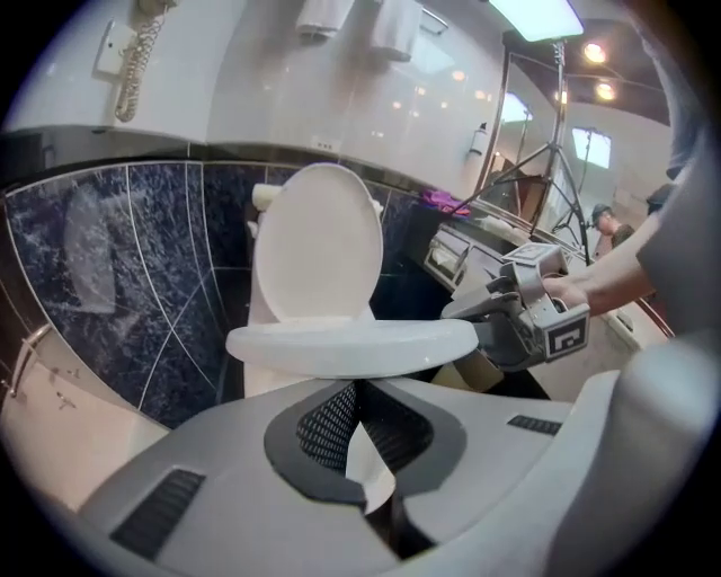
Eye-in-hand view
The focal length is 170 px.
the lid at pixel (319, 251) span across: 34.1 cm
